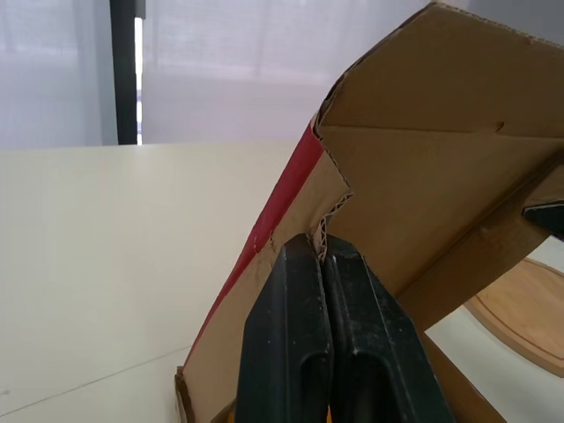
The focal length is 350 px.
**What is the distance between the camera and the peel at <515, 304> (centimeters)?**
~39.9 centimeters

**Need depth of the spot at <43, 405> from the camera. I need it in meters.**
~0.218 meters

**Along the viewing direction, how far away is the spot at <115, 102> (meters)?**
~0.669 meters

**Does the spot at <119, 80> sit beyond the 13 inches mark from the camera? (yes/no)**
Yes

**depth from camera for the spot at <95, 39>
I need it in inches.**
~23.6 inches

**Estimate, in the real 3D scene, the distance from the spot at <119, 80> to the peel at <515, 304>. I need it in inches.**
~28.3 inches

